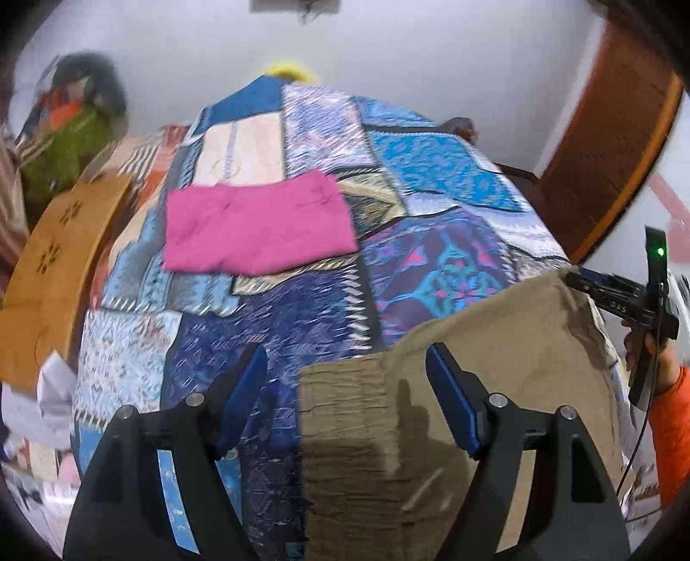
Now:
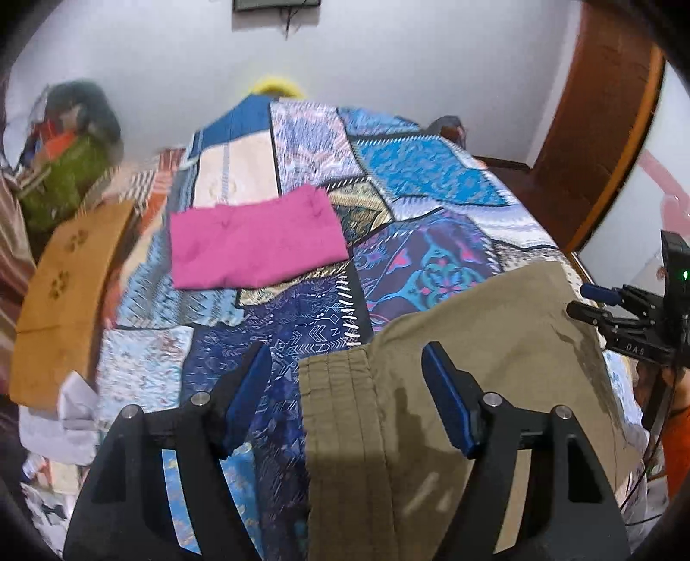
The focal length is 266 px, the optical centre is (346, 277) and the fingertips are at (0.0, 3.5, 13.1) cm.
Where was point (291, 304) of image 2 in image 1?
[292, 297]
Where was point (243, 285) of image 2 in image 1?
[240, 271]
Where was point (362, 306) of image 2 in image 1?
[371, 305]
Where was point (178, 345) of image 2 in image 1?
[163, 333]
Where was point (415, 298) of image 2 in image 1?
[430, 301]
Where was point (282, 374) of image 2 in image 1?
[278, 376]
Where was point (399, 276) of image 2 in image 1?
[413, 275]
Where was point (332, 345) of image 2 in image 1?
[337, 347]
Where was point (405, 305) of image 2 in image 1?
[420, 308]
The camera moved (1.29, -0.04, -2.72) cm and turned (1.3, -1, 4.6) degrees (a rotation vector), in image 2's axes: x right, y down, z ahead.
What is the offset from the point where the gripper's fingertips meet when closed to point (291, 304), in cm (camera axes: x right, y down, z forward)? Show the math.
Match in image 1: (292, 297)
Lens distortion: small
With the camera's turn undone = (292, 297) rotated by (-1.3, 1, -4.6) degrees = (299, 307)
Parallax in x = 299 - 291 = 8 px, too small to triangulate
Depth: about 28.4 cm
Right of the camera = (x - centre x) * depth / focal length = (291 - 346) * 28.4 / 266 = -5.9 cm
Down from the camera = (y - centre y) * depth / focal length = (304 - 277) * 28.4 / 266 = 2.9 cm
From the fingertips = (right, down, depth) - fingertips = (-5.9, 2.9, 28.4) - (0.0, 3.5, 13.1) = (-5.9, -0.6, 15.3) cm
Between the fingers? no
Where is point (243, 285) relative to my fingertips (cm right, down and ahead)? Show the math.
Match in image 1: (240, 271)
Lens distortion: small
With the camera's turn undone = (240, 271) rotated by (-1.3, 1, -4.6) degrees = (245, 285)
Parallax in x = 245 - 243 = 2 px, too small to triangulate
Depth: about 34.4 cm
Right of the camera: about -14.1 cm
Down from the camera: about 1.0 cm
From the fingertips = (right, down, depth) - fingertips = (-14.1, 1.0, 34.4) - (0.0, 3.5, 13.1) = (-14.1, -2.5, 21.3) cm
Between the fingers? no
